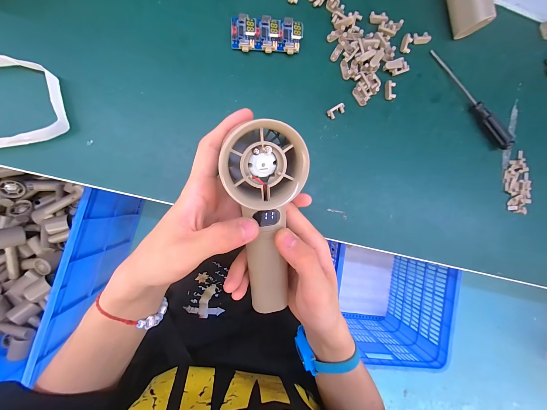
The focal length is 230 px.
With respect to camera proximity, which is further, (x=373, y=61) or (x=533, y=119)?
(x=533, y=119)

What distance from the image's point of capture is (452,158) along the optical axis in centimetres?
25.2

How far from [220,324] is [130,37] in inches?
13.88

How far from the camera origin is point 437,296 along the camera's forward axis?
2.532 feet

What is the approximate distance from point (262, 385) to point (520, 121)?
1.367ft

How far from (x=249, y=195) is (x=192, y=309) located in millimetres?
235

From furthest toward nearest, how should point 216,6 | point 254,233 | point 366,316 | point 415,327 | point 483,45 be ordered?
point 366,316, point 415,327, point 483,45, point 216,6, point 254,233

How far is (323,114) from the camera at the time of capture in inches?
9.22

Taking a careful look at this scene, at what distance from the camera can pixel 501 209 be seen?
26.2cm

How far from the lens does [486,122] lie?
0.248 metres

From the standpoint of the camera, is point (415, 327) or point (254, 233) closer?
point (254, 233)

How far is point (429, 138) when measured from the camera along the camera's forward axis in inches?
9.84

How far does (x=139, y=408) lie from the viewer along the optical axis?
208 mm

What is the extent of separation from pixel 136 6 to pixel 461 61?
0.332 m

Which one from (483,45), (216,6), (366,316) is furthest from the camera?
(366,316)

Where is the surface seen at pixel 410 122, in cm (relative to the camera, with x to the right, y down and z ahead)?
(14.7, -8.8, 24.8)

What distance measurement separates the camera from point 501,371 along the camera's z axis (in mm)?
1080

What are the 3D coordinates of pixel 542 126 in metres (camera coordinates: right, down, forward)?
(0.317, -0.092, 0.272)

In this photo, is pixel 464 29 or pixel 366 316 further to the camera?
pixel 366 316

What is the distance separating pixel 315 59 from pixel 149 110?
168 mm

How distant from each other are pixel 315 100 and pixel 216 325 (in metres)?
0.321

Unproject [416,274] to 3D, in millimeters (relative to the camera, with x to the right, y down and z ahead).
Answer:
(539, 262, 868)

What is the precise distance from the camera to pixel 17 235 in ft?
2.180
